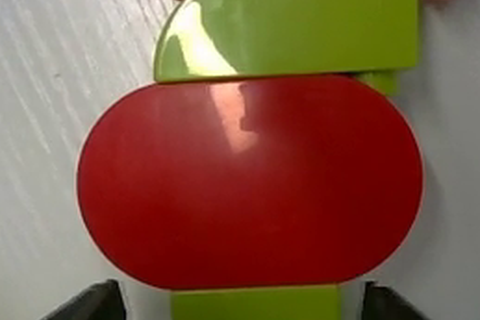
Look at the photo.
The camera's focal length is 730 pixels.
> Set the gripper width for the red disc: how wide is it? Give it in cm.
4 cm
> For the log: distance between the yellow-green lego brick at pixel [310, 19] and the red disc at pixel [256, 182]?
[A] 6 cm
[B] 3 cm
B
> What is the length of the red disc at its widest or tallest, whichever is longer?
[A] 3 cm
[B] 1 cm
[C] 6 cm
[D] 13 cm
C
